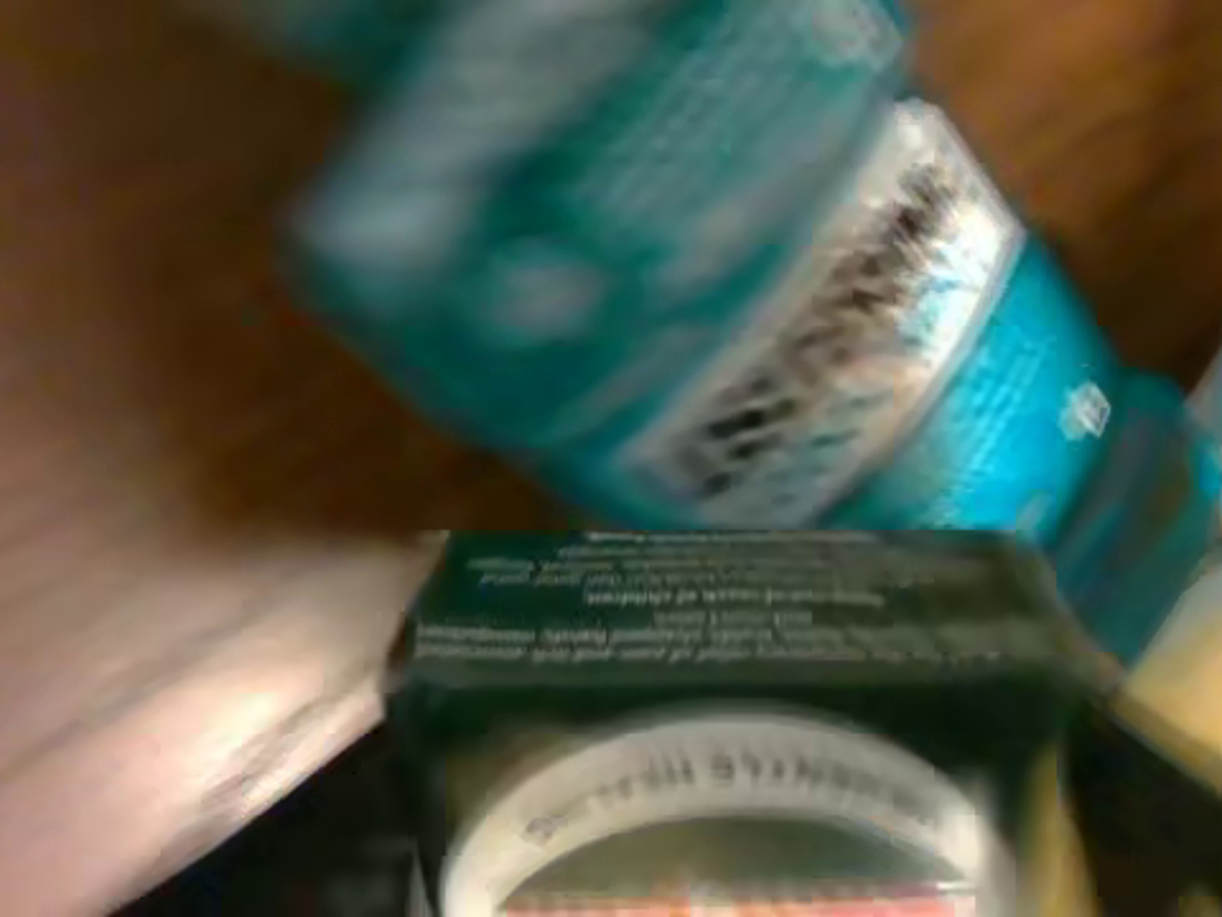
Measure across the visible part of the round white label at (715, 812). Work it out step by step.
True span ≈ 4.9 cm
Endpoints: (479, 814), (978, 811)
Span in pixels = sqrt((978 - 479)^2 + (814 - 811)^2) = 499 px
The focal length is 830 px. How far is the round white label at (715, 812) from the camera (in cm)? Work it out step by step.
Depth = focal length * true span / span in pixels = 830 * 4.9 / 499 = 8.2 cm
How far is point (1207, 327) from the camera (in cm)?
17.3
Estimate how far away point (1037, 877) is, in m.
0.080
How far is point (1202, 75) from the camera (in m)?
0.155
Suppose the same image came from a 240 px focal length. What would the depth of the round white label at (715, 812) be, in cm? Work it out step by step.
Depth = focal length * true span / span in pixels = 240 * 4.9 / 499 = 2.4 cm
